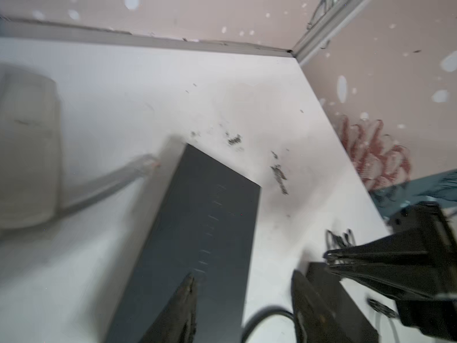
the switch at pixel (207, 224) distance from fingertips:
9.5cm
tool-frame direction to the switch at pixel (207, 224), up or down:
down
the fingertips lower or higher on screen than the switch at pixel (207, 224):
lower
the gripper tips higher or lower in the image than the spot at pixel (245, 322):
higher
